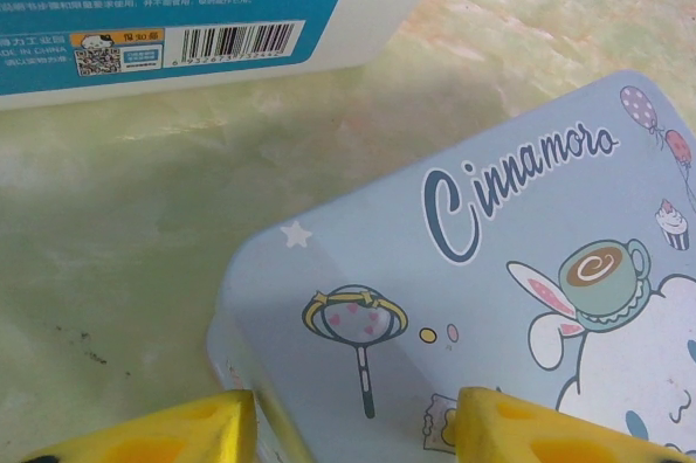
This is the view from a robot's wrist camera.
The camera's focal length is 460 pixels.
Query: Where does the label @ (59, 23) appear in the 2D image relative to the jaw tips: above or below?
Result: above
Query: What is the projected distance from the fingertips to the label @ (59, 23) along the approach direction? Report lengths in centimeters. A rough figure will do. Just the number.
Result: 6
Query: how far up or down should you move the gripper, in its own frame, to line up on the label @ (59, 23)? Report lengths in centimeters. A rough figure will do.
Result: 6 up
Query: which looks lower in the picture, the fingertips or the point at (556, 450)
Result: the point at (556, 450)
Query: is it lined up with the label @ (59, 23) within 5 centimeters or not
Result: no
